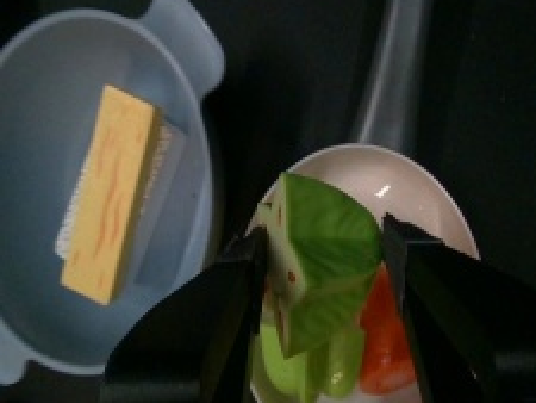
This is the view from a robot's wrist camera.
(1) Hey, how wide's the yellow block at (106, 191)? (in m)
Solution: 0.027 m.
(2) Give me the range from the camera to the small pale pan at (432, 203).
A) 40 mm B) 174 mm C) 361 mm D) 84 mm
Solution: B
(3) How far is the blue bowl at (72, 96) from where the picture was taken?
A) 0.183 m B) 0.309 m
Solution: A
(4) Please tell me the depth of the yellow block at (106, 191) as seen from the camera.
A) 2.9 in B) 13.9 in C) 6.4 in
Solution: C
